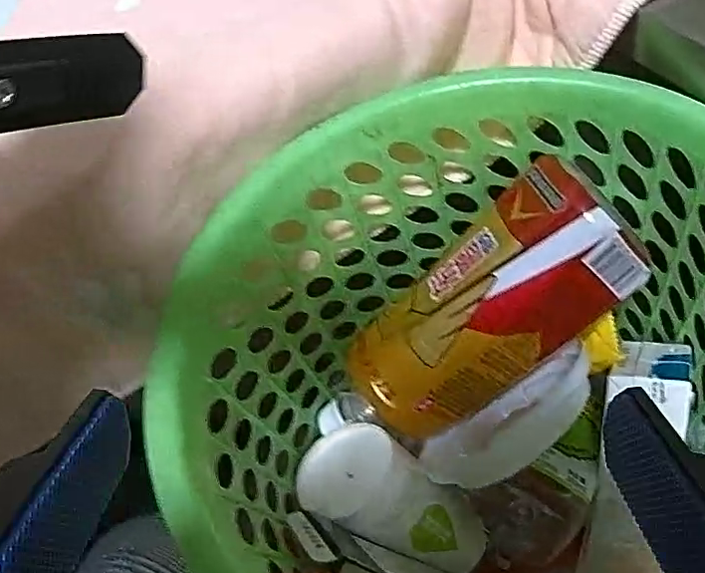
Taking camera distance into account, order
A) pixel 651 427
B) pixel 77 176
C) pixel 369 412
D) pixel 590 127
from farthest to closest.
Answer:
pixel 369 412 → pixel 590 127 → pixel 77 176 → pixel 651 427

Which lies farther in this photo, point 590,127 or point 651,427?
point 590,127

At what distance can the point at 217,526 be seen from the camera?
179 millimetres

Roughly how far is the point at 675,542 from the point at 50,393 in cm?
26.9

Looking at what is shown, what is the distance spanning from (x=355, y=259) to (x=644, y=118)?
158 millimetres

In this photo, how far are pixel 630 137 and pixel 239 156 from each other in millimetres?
178

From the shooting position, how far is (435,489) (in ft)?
0.888

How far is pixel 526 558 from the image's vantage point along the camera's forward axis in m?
0.287

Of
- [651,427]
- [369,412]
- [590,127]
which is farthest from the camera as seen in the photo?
[369,412]

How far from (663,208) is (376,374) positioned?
15.9 centimetres

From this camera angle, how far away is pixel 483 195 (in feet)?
1.020

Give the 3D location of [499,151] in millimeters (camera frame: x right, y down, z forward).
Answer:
(73, -66, 291)

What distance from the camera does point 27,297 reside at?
9.39 inches

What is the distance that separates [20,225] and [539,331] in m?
0.224

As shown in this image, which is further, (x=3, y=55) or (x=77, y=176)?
(x=77, y=176)

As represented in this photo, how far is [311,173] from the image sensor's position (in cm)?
26.8

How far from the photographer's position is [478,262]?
0.861ft

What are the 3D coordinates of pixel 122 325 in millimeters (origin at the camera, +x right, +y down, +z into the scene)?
(-107, 20, 272)

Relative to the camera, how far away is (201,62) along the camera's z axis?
25.9 centimetres

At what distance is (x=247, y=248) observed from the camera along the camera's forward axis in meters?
0.253

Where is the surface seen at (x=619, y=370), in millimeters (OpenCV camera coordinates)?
(125, 41, 268)

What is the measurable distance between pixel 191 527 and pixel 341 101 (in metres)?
0.188
